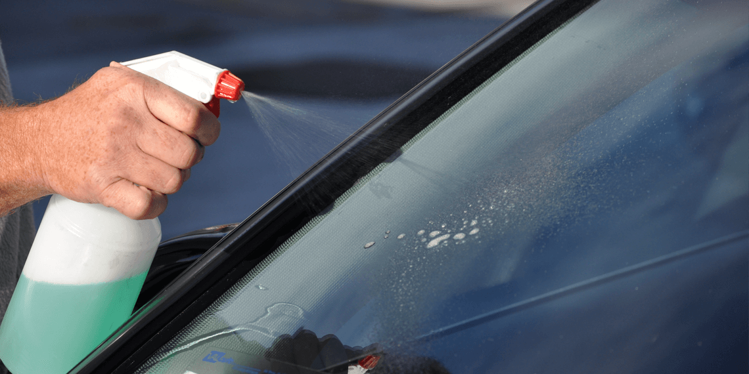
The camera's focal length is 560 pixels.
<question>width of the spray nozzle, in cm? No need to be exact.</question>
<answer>3</answer>
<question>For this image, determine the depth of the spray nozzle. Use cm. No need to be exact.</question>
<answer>41</answer>
